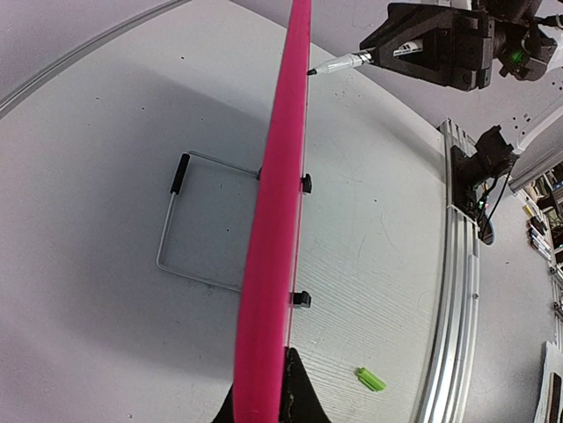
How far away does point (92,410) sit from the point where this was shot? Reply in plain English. The depth of point (92,410) is 0.197 meters.
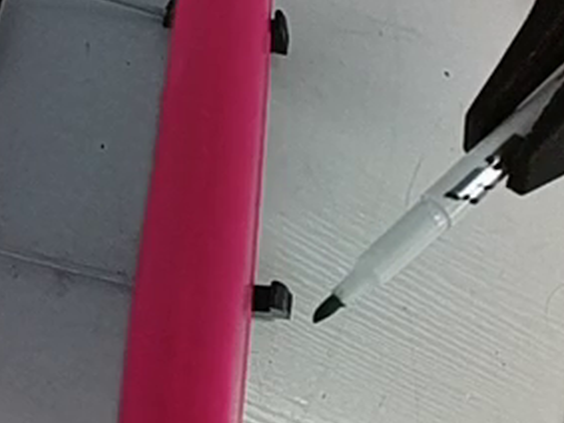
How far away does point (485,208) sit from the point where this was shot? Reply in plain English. The depth of point (485,208) is 0.427 meters.
